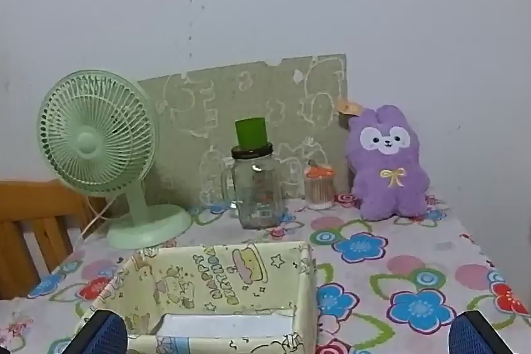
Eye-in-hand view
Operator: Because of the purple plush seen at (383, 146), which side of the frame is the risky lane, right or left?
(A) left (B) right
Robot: B
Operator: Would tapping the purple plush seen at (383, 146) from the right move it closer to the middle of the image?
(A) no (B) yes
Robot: B
